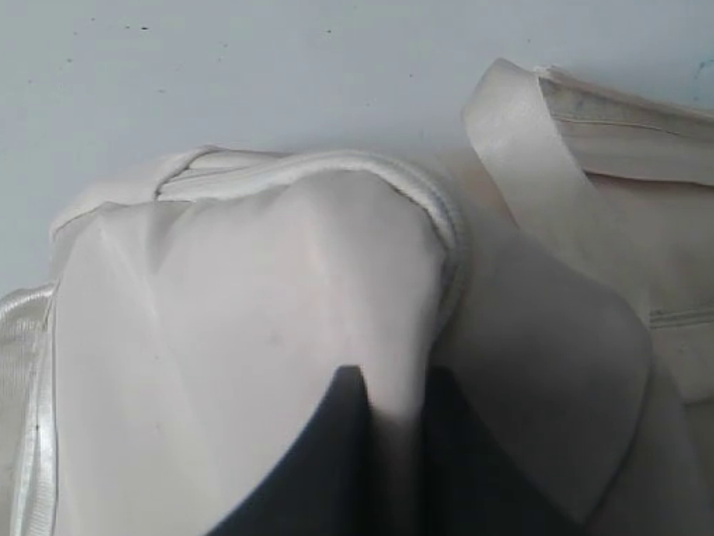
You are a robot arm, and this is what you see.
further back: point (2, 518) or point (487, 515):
Point (2, 518).
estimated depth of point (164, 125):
310 mm.
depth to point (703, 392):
269 mm.
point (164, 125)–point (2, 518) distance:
165 mm.
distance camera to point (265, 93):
324 mm.
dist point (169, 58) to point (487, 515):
295 mm.
